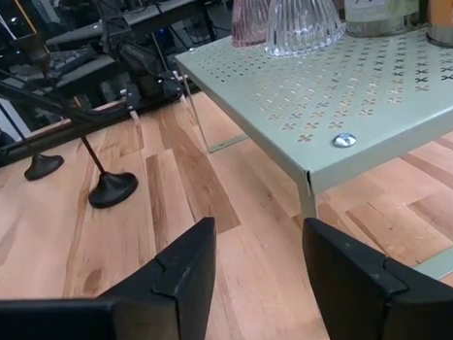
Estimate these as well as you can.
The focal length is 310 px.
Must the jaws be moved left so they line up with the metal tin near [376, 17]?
no
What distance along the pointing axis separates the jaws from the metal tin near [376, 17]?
15.7 centimeters
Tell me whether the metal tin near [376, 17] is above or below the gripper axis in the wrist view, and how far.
up by 8.4 centimeters
